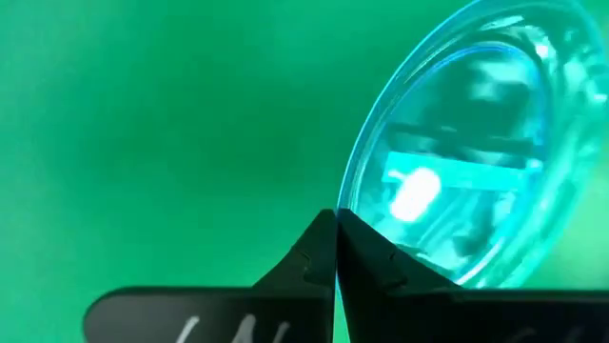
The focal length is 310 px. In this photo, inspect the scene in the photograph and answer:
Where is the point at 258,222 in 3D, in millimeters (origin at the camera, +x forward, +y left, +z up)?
(119, 19, -18)

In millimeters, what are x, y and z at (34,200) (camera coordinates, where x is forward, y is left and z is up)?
(91, 81, -8)

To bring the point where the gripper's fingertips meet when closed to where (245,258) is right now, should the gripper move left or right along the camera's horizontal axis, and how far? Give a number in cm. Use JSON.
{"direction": "left", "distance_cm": 3.5}

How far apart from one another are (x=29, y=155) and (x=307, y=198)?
8.8 cm

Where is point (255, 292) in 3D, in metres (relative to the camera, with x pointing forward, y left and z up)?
(0.036, 0.006, -0.014)

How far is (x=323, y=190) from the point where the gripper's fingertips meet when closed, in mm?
20

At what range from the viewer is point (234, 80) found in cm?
9.7

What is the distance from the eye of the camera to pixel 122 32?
8.3cm

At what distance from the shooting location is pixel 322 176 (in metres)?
0.121

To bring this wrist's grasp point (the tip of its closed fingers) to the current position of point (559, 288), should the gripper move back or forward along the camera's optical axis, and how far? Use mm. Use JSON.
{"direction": "forward", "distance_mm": 112}

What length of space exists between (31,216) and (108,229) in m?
0.020

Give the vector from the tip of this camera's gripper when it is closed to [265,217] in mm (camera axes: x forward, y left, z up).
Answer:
(10, 26, 3)

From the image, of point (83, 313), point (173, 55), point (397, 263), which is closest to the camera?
point (397, 263)

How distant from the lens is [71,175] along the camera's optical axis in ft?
0.300

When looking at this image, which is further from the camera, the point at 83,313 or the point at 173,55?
the point at 83,313

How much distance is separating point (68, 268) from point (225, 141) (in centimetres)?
6.7

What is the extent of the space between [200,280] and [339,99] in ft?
0.287

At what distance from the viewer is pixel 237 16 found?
0.298 ft

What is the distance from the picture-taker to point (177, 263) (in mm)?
114

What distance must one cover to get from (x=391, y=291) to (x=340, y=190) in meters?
0.071

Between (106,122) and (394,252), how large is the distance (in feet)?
0.288

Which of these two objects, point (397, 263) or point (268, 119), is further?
point (268, 119)

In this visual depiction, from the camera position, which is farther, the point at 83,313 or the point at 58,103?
the point at 83,313

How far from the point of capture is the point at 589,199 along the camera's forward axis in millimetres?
192

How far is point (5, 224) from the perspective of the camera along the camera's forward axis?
0.091 metres

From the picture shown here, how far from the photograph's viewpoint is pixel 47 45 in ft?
0.258

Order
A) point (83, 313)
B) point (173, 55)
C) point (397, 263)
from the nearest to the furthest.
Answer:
point (397, 263), point (173, 55), point (83, 313)
